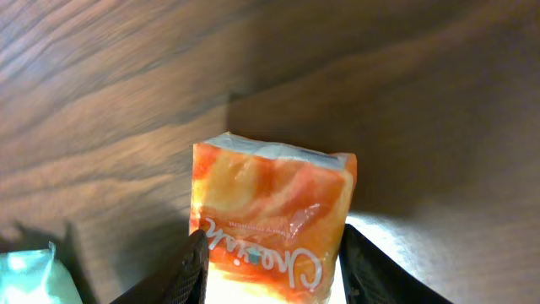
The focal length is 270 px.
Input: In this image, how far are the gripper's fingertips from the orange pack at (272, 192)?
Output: The distance separating the orange pack at (272, 192) from the fingertips is 0.9 in.
